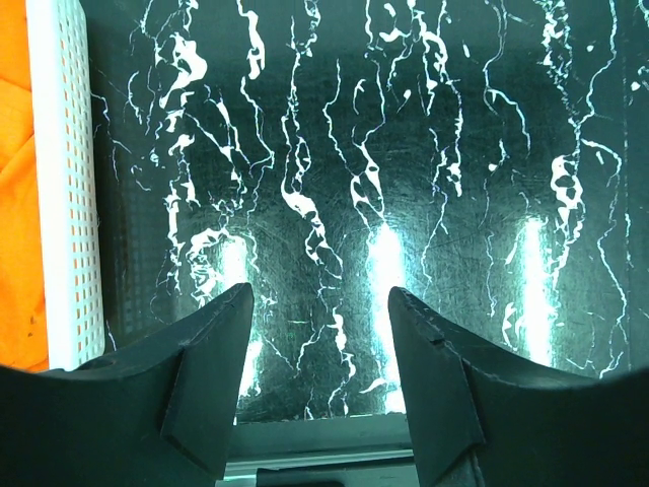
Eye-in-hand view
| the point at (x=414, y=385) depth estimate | 0.113 metres |
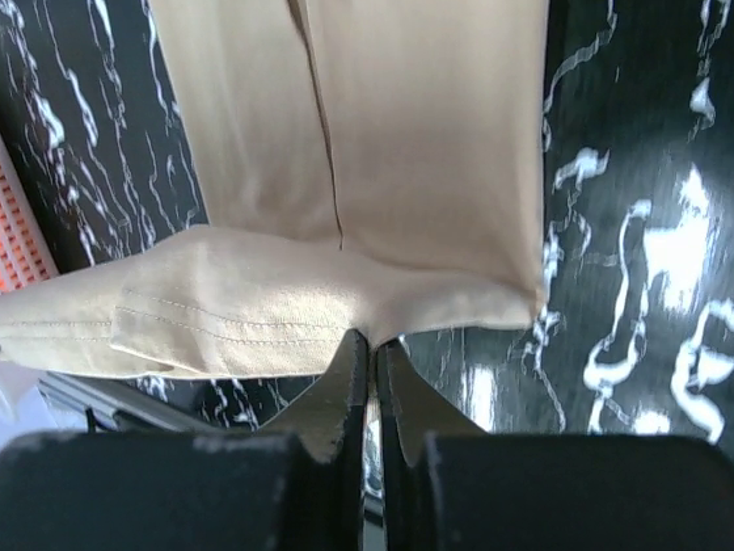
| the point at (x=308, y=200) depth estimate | 0.304 metres |
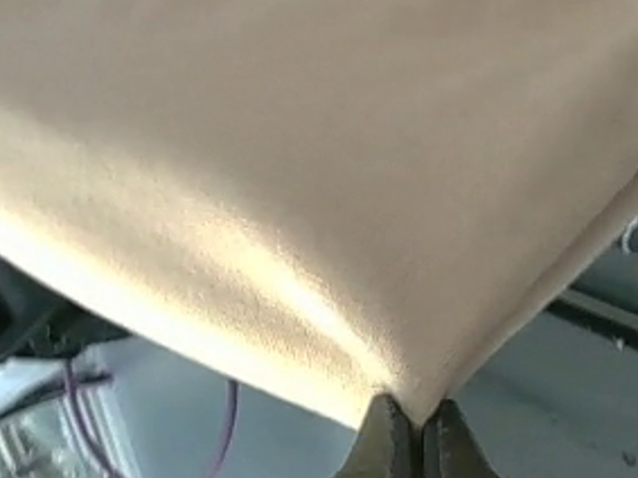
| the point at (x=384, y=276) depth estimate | 0.154 metres |
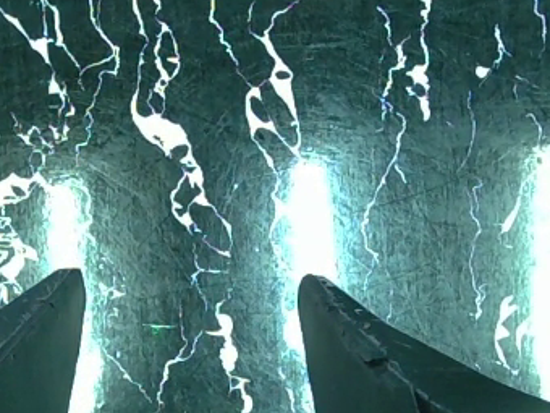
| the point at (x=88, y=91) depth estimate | 0.294 metres |
